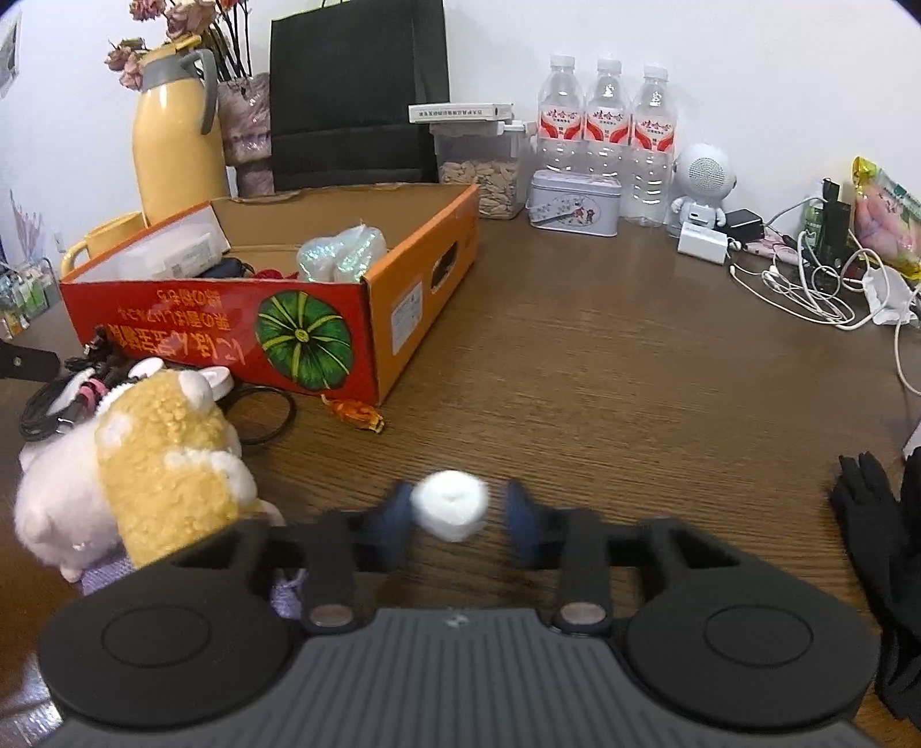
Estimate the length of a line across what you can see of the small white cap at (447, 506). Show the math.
Actual size ≈ 2.6 cm
Edge pixels: (438, 539), (457, 470)
Size in the image = √((457 − 438)² + (539 − 470)²) = 72 px
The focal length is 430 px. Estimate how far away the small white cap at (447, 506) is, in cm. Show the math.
Distance = focal length × actual size ÷ size in the image = 430 × 2.6 ÷ 72 = 15.5 cm
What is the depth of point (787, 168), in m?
0.422
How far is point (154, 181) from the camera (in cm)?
43.3
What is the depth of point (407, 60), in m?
0.415
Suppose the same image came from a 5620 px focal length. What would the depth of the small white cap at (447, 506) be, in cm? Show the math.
Distance = focal length × actual size ÷ size in the image = 5620 × 2.6 ÷ 72 = 202.9 cm
